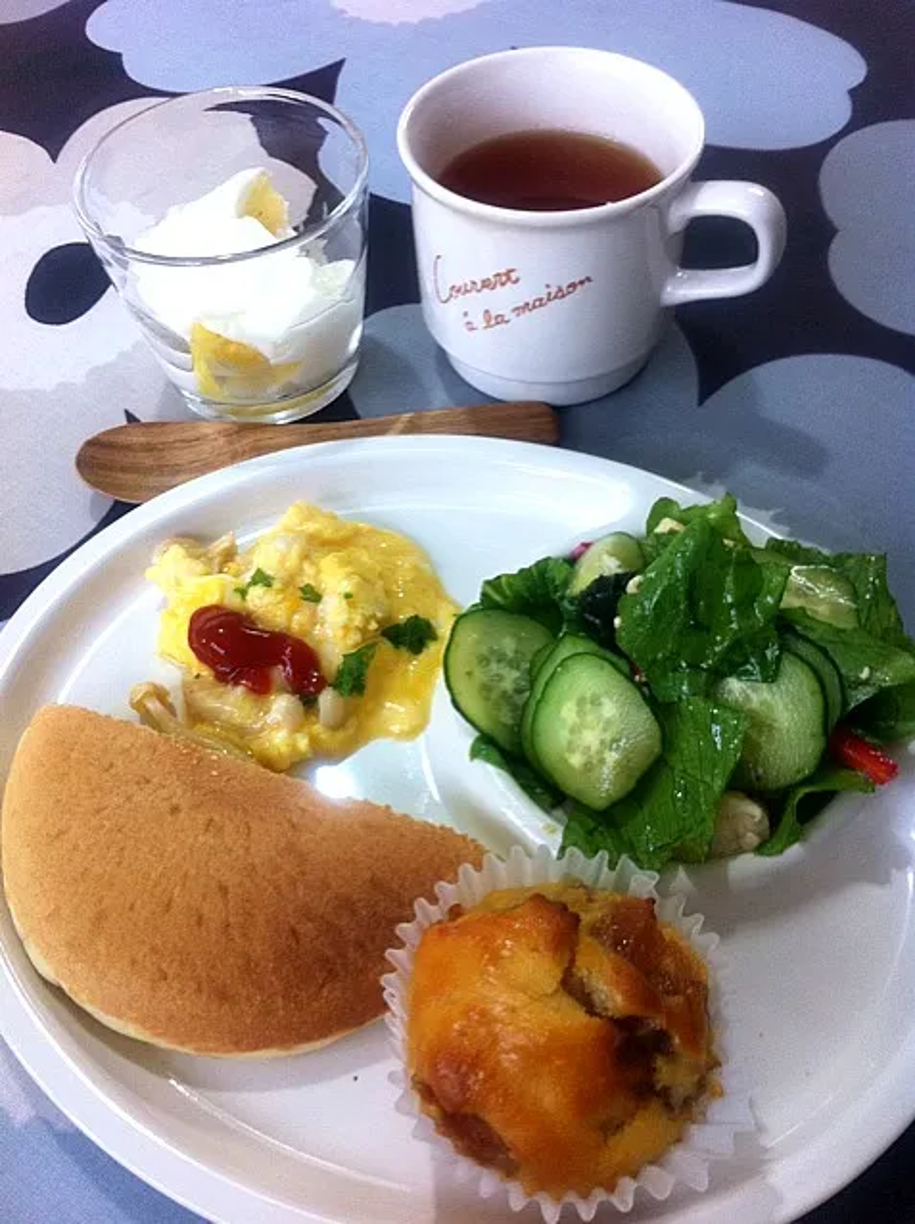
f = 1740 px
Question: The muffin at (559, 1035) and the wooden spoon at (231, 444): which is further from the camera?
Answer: wooden spoon

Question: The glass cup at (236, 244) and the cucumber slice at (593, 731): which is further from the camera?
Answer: glass cup

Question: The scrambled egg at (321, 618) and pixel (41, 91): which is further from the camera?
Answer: pixel (41, 91)

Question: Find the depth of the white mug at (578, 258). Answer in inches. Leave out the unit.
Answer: 17.6

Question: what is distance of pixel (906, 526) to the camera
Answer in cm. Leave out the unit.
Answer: 47.7

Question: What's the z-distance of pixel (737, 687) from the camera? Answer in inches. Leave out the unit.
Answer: 16.0

